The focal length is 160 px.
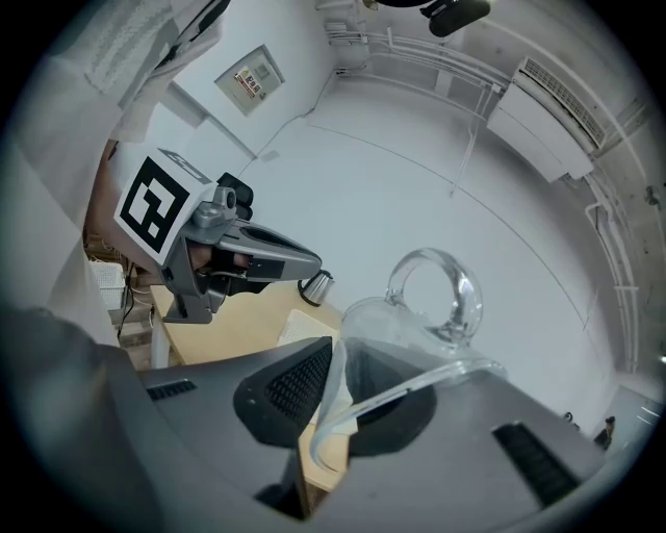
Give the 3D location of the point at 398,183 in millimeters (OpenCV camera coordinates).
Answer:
(514, -644, 1135)

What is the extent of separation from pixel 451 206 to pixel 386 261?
2.248 ft

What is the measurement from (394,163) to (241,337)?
1.527 meters

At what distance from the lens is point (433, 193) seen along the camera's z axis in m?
1.060

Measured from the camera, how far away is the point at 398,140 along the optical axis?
1.160m

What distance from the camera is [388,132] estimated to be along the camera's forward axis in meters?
1.188

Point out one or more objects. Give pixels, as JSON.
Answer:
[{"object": "cup", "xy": [415, 311]}]

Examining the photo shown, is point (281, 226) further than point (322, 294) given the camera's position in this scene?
Yes

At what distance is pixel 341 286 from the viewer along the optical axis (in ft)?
3.850

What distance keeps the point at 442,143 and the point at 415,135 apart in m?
0.260

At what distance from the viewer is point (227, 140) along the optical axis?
104.1 cm

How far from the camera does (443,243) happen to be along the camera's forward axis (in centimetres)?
101.7

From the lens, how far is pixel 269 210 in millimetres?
1400

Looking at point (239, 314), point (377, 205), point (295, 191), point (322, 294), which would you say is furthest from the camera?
point (295, 191)

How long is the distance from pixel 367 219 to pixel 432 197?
21.57 inches

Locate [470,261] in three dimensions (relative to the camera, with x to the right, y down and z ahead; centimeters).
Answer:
(101.4, -1.6, 95.3)

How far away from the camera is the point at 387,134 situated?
118.8 cm

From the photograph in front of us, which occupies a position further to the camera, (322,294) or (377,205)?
(377,205)
